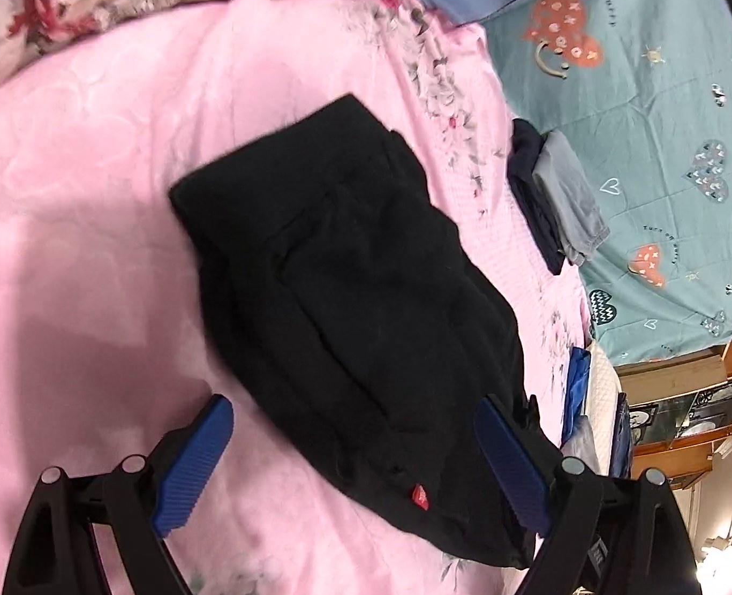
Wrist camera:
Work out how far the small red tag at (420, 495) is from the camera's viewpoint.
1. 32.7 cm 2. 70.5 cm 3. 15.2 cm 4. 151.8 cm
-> 3. 15.2 cm
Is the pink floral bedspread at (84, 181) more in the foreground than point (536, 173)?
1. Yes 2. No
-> 1. Yes
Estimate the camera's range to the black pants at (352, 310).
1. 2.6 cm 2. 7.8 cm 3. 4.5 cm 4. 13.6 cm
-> 4. 13.6 cm
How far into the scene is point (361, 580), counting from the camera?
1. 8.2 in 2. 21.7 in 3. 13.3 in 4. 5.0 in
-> 4. 5.0 in
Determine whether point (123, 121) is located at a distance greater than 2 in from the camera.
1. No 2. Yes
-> 2. Yes
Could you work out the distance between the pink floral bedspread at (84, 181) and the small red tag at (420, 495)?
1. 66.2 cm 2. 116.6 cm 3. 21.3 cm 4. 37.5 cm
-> 3. 21.3 cm
